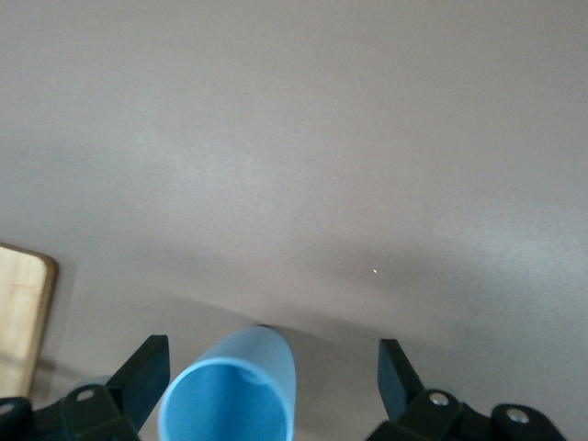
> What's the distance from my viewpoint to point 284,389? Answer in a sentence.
From the lens, point 284,389 is about 21.7 cm away.
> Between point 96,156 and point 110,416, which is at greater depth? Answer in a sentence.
Of point 96,156 and point 110,416, the camera is farther from point 96,156.
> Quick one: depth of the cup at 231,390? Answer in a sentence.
Looking through the camera, the cup at 231,390 is about 28.4 cm away.
